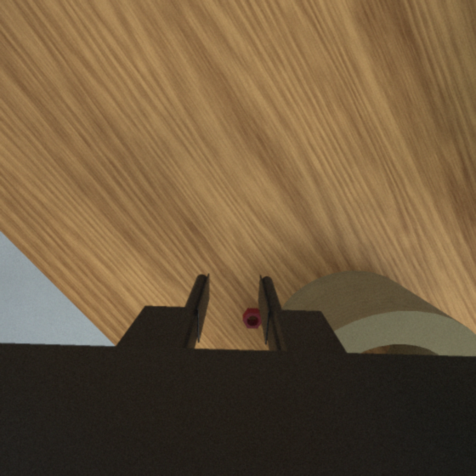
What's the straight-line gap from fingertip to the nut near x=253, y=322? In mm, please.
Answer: Around 63 millimeters to the nut near x=253, y=322.
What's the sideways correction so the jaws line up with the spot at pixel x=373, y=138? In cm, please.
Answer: 8.4 centimeters right.
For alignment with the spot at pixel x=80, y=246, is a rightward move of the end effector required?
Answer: No
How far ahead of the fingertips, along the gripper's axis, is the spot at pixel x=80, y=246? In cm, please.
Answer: About 4.1 centimeters, forward only.
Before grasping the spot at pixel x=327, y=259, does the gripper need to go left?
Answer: No
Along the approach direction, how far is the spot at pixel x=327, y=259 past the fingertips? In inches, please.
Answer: The spot at pixel x=327, y=259: 1.6 inches.
